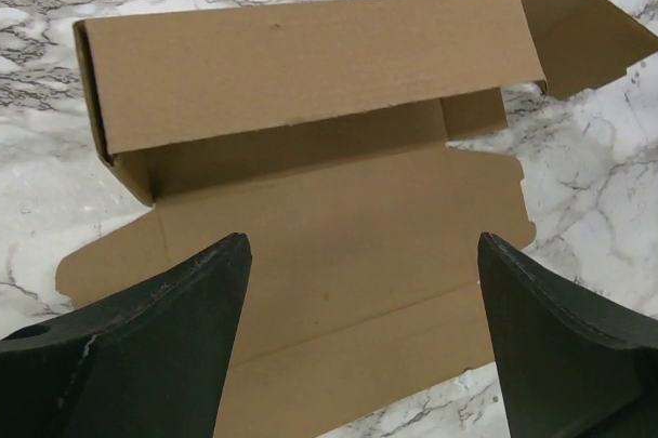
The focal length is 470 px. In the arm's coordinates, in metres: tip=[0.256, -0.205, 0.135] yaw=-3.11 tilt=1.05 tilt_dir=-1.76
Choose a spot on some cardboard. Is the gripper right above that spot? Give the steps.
Cardboard: at (277, 110)
Spot straight below the gripper: (293, 245)
Offset right in the image ≈ -0.025 m
Offset up in the image ≈ 0.047 m
Image right, in the arm's axes = (cos(yaw), sin(yaw)) = (cos(-3.11), sin(-3.11)) = (-1.000, -0.032)
Image up, in the arm's axes = (-sin(yaw), cos(yaw)) = (0.032, -1.000)
Move = offset right × image right + offset up × image up = -0.025 × (-1.000, -0.032) + 0.047 × (0.032, -1.000) = (0.027, -0.046) m
Target = tip + move = (0.256, -0.205) + (0.027, -0.046) = (0.283, -0.251) m
Distance to move = √(0.027² + (-0.046)²) = 0.053 m
Lined up (within 0.02 m)? 0.053 ≥ 0.02, so no
